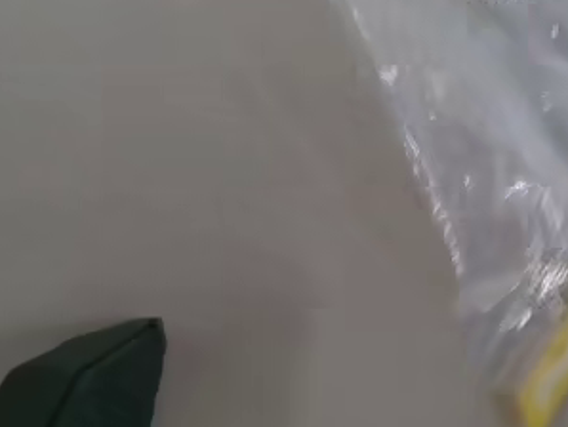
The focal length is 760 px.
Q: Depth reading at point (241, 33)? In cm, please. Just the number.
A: 12.1
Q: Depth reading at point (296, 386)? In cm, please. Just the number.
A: 11.1
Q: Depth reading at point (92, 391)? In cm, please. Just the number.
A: 7.6
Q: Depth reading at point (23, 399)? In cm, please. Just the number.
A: 7.2
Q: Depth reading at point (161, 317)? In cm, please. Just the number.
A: 10.2
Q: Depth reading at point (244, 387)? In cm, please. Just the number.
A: 10.6
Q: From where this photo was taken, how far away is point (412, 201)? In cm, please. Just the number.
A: 13.7
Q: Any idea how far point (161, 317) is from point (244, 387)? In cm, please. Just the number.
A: 1.6
